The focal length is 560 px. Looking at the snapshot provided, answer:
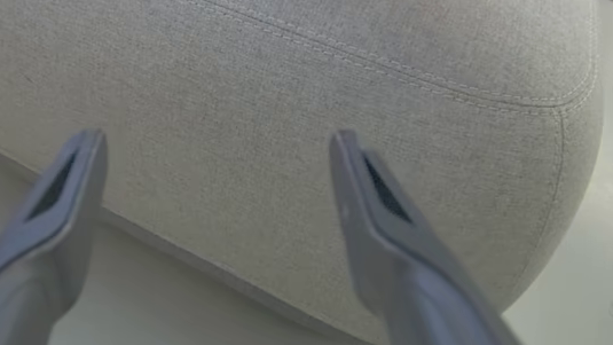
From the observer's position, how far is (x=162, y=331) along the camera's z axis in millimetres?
516

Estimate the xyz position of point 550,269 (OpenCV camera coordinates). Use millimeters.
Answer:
(265, 105, 692)

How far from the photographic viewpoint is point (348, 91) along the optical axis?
328mm

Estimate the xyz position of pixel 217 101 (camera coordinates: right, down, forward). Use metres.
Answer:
(-0.055, -0.044, 0.341)

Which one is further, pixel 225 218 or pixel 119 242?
pixel 119 242

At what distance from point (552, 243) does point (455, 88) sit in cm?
13.0

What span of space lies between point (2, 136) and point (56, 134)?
0.073 metres

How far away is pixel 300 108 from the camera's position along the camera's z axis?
13.12 inches

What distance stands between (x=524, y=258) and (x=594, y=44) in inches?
5.61

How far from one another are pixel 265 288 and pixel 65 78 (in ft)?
0.709

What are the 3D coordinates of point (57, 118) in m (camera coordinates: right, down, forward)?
(-0.184, -0.039, 0.392)

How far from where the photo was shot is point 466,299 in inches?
3.04

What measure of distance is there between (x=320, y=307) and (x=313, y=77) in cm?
18.5

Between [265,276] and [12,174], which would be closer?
[265,276]

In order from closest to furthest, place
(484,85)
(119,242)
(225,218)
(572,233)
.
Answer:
(484,85) < (225,218) < (119,242) < (572,233)

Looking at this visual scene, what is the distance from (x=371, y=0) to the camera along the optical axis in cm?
33.7

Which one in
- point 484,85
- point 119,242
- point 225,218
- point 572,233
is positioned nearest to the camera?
point 484,85

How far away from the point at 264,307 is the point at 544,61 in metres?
0.341

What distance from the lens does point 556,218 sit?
1.223 ft

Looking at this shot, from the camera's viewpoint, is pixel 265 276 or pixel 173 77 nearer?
pixel 173 77

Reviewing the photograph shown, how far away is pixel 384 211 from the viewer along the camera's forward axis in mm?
91

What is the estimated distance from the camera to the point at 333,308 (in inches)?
16.74

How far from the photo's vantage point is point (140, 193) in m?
0.414
